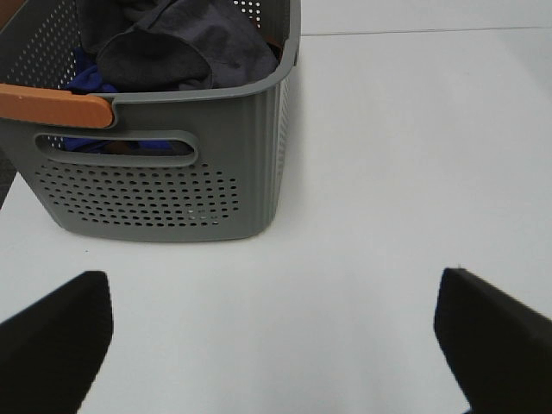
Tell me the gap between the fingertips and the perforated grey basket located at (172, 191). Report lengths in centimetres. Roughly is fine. 26 cm
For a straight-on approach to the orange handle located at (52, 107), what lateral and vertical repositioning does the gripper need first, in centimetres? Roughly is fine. 14 cm to the left, then 2 cm up
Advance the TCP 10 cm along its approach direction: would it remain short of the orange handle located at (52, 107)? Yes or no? yes
